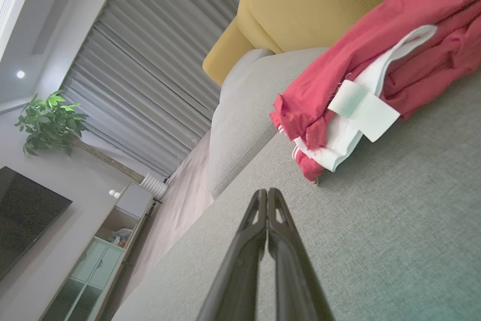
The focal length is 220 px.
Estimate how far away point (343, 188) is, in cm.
19.0
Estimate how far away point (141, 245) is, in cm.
253.6
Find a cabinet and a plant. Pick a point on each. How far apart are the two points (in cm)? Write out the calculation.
Cabinet: at (109, 249), depth ~ 209.7 cm
Plant: at (50, 120), depth ~ 249.6 cm
Difference in the image plane ~ 172.0 cm
Depth difference = 249.6 - 209.7 = 39.9 cm
Distance = sqrt(difference in the image plane**2 + depth difference**2) = sqrt(172.0**2 + 39.9**2) = 176.6 cm
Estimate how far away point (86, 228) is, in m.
2.418
